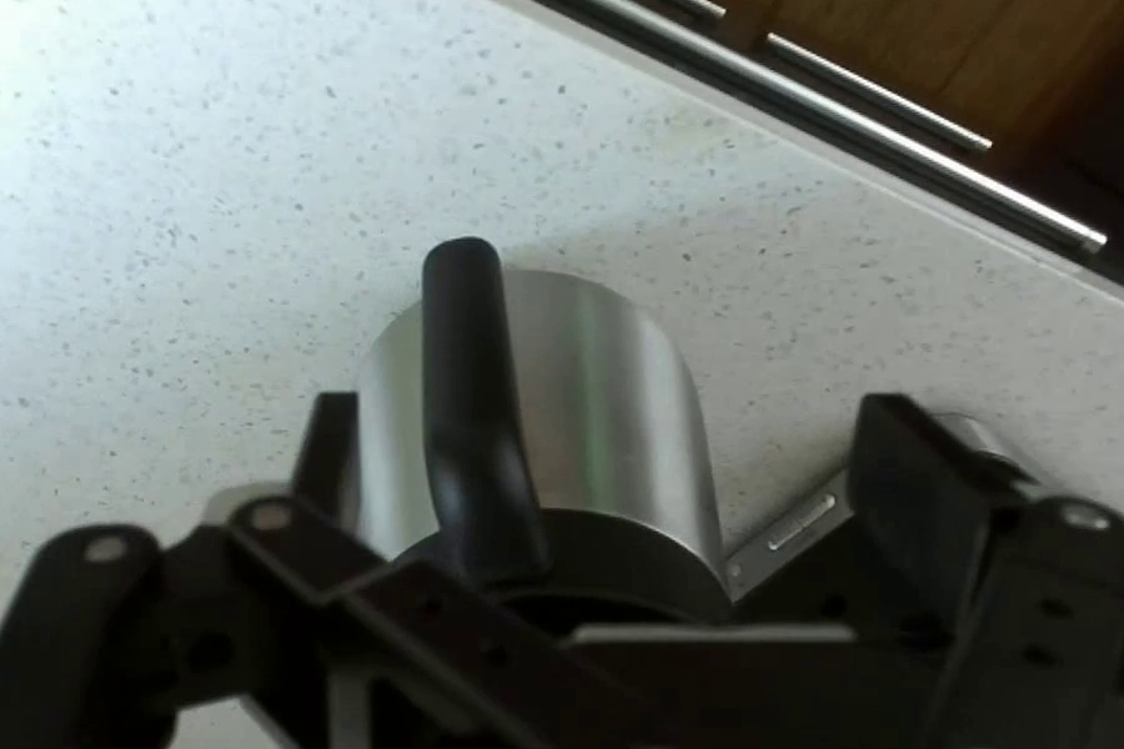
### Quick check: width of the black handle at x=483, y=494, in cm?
2.7

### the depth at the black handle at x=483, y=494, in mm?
248

